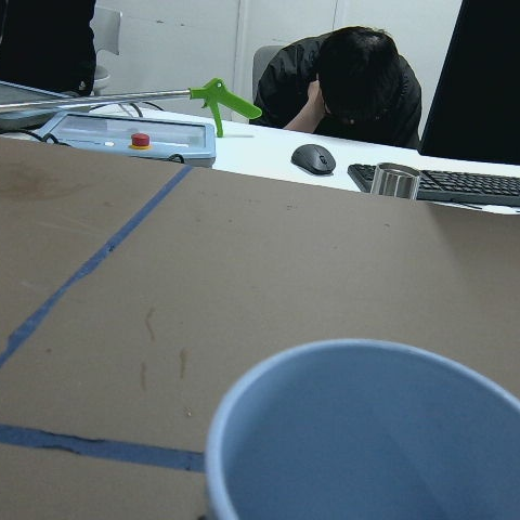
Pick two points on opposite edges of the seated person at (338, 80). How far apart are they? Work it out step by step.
Real size ~ 43.9 cm
Edges: (264, 70), (421, 92)
Apparent size = sqrt((421 - 264)**2 + (92 - 70)**2) = 159 px
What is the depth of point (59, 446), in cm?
21.9
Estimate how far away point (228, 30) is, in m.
2.295
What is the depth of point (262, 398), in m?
0.143
